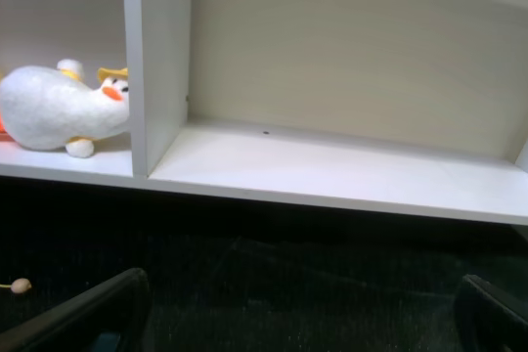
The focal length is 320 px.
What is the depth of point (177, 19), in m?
0.342
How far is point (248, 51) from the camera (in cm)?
43.6
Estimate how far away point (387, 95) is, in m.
0.480
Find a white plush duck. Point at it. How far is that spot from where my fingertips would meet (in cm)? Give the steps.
Where the fingertips would meet: at (303, 277), depth ≈ 9.9 cm
White plush duck: at (57, 113), depth ≈ 27.7 cm
Ahead = object depth − fingertip depth = 27.7 − 9.9 = 17.8 cm
Right of the fingertips ≈ -21.4 cm
Down from the fingertips ≈ -8.7 cm
Straight-line distance = √(ahead² + right² + down²) = √(17.8² + (-21.4)² + (-8.7)²) = 29.2 cm
